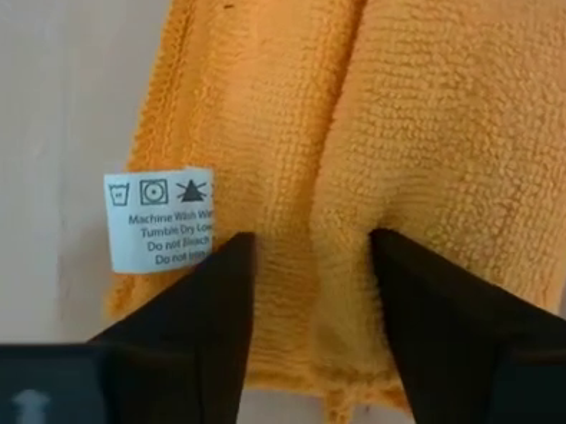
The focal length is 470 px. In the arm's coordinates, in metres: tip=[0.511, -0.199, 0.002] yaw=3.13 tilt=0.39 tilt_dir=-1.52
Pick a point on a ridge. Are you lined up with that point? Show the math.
Ridge: at (310, 195)
Spot straight below the gripper: (310, 251)
Error right in the image ≈ 0.000 m
Error up in the image ≈ 0.013 m
Image right, in the arm's axes = (cos(yaw), sin(yaw)) = (cos(3.13), sin(3.13)) = (-1.000, 0.012)
Image up, in the arm's axes = (-sin(yaw), cos(yaw)) = (-0.012, -1.000)
Move = error right × image right + error up × image up = 0.000 × (-1.000, 0.012) + 0.013 × (-0.012, -1.000) = (0.000, -0.013) m
New position = tip + move = (0.511, -0.199) + (0.000, -0.013) = (0.511, -0.212) m
Distance to move = √(0.000² + (-0.013)²) = 0.013 m
Lined up (within 0.02 m)? 0.013 < 0.02, so yes
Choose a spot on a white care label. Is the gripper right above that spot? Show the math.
White care label: at (158, 219)
Spot straight below the gripper: (310, 251)
Error right in the image ≈ -0.036 m
Error up in the image ≈ 0.008 m
Image right, in the arm's axes = (cos(yaw), sin(yaw)) = (cos(3.13), sin(3.13)) = (-1.000, 0.012)
Image up, in the arm's axes = (-sin(yaw), cos(yaw)) = (-0.012, -1.000)
Move = error right × image right + error up × image up = -0.036 × (-1.000, 0.012) + 0.008 × (-0.012, -1.000) = (0.036, -0.008) m
New position = tip + move = (0.511, -0.199) + (0.036, -0.008) = (0.547, -0.207) m
Distance to move = √(0.036² + (-0.008)²) = 0.037 m
Lined up (within 0.02 m)? 0.037 ≥ 0.02, so no
